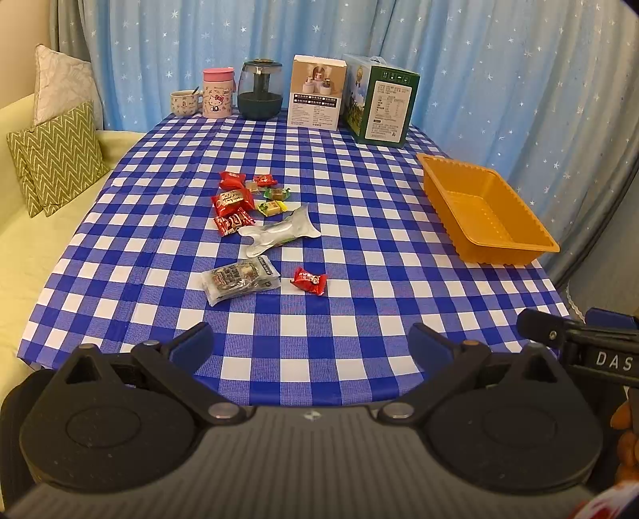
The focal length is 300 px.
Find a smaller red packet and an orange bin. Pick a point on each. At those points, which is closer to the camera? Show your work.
Smaller red packet: at (311, 283), depth ≈ 33.8 cm
Orange bin: at (491, 226), depth ≈ 50.8 cm
Comparison: 33.8 < 50.8
Closer to the camera: smaller red packet
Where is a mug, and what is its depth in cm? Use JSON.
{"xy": [185, 103], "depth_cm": 70.1}
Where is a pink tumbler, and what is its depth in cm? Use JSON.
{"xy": [218, 80], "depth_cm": 67.0}
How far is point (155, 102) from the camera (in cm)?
105.8
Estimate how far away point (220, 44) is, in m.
0.85
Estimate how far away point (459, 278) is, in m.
0.39
